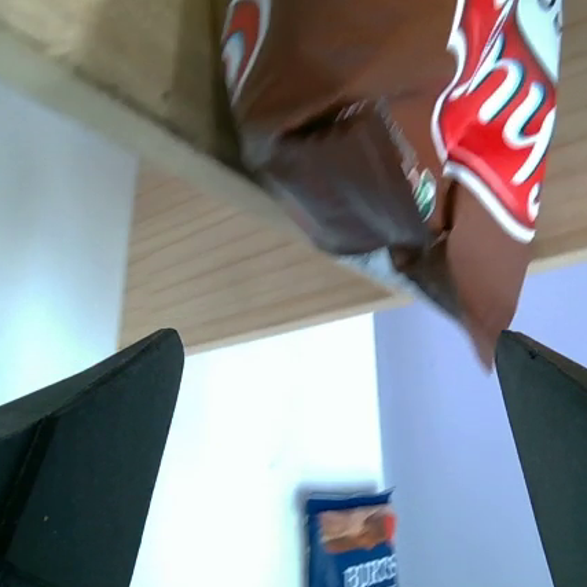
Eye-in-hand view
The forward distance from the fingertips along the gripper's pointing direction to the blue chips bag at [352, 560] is 3.1 cm.
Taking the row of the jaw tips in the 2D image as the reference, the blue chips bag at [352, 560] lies below it.
